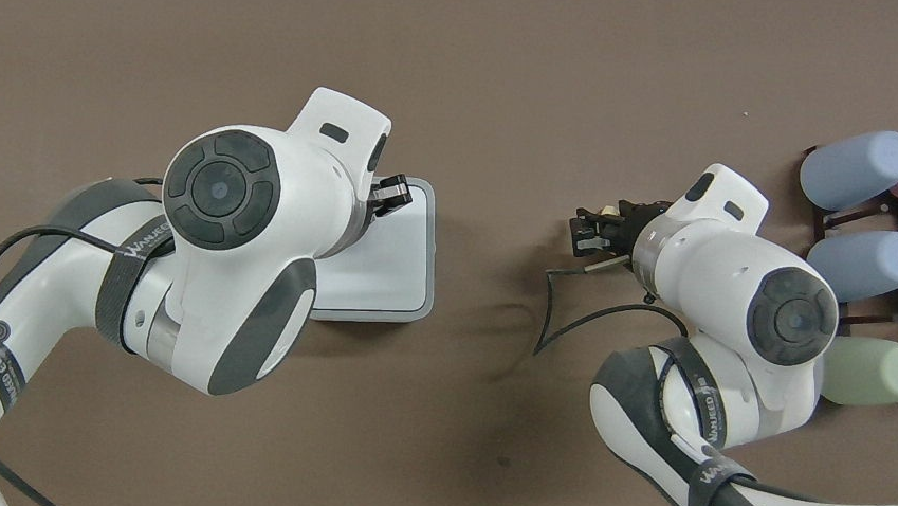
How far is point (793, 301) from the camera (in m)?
0.52
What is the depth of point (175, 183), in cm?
42.0
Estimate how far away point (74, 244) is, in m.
0.47
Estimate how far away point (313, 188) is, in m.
0.45
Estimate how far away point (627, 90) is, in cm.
91.9
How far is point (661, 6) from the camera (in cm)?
93.1
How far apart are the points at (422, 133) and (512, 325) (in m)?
0.26
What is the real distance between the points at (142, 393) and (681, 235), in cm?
61.4
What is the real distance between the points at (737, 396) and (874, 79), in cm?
59.5
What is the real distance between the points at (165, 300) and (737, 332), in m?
0.41
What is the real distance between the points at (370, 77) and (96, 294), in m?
0.54
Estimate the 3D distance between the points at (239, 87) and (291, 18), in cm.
11.3
